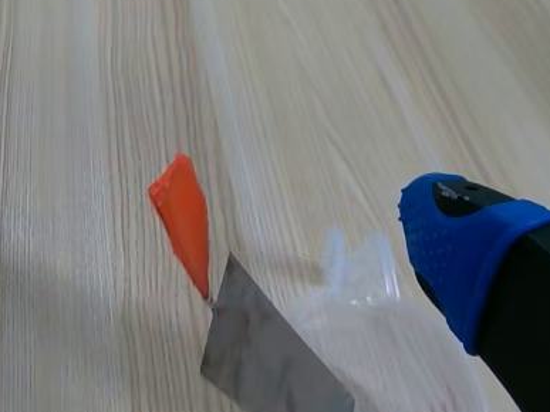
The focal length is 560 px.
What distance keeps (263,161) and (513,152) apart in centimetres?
18.6

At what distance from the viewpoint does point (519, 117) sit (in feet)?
1.45

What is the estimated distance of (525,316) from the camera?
0.09m

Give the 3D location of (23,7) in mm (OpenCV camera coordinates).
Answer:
(-214, -169, 448)

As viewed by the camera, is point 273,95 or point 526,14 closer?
point 273,95

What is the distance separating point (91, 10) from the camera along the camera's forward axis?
45.5cm

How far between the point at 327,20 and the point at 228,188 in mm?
199

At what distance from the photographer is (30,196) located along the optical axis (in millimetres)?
351

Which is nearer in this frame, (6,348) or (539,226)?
(539,226)

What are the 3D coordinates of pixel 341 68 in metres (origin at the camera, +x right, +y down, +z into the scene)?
(0.053, -0.111, 0.450)

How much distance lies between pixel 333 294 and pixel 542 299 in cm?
26.2

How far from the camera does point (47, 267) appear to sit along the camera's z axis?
32.6 centimetres

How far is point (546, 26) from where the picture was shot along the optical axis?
509 mm

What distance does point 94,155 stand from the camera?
374mm

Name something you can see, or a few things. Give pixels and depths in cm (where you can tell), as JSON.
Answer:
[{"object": "cup", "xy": [446, 401], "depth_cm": 31.6}, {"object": "metal strip", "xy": [276, 385]}]

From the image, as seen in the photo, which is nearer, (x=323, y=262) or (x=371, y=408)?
(x=371, y=408)

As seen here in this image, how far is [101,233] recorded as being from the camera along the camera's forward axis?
343 mm

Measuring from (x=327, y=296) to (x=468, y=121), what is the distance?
191mm
